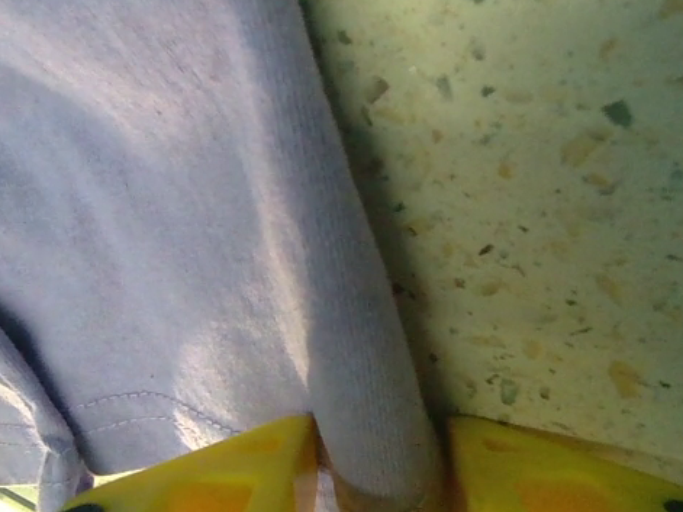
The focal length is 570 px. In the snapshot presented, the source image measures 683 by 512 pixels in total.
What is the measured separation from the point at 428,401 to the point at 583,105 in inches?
2.13

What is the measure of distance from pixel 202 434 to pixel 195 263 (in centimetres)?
4.4

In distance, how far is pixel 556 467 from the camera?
72mm

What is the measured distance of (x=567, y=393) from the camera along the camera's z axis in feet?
0.25

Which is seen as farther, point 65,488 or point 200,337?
point 65,488

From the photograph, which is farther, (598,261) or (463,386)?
(463,386)

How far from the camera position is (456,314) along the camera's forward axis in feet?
0.25

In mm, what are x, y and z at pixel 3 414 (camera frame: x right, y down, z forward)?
(-95, 44, 165)

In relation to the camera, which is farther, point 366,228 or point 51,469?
point 51,469

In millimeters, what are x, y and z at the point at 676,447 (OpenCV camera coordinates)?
(43, 25, 71)

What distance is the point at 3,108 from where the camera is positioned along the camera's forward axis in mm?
98

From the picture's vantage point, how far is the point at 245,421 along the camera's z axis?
0.340 ft

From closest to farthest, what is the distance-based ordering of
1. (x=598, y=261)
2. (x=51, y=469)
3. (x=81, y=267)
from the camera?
(x=598, y=261), (x=81, y=267), (x=51, y=469)

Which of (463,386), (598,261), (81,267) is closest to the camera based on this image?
(598,261)

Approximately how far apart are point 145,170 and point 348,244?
36mm

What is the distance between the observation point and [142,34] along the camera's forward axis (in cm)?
6.9

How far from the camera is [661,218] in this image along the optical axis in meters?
0.06

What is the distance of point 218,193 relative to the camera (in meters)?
0.08

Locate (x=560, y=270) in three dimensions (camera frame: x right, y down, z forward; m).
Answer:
(0.026, 0.002, 0.065)

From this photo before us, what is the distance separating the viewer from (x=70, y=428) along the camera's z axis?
0.498ft

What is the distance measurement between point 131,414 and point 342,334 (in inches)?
3.22

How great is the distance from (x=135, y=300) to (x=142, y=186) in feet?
0.10

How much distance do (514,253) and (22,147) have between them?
0.09 m
